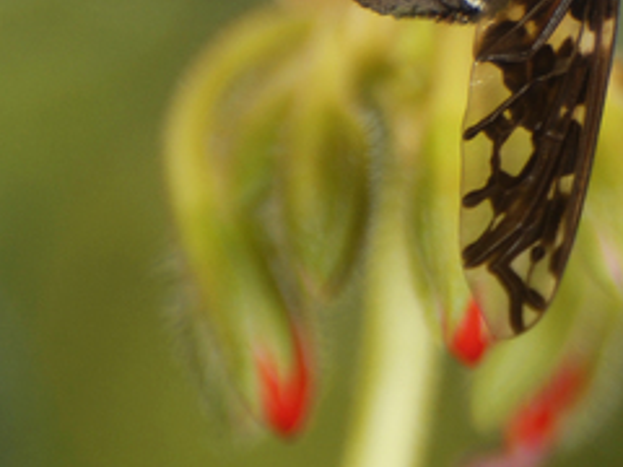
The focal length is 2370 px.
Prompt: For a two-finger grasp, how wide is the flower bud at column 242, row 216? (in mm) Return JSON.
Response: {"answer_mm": 4}

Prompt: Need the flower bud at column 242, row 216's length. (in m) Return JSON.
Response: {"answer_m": 0.010}

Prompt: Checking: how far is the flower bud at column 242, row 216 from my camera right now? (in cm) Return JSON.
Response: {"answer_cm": 6.0}

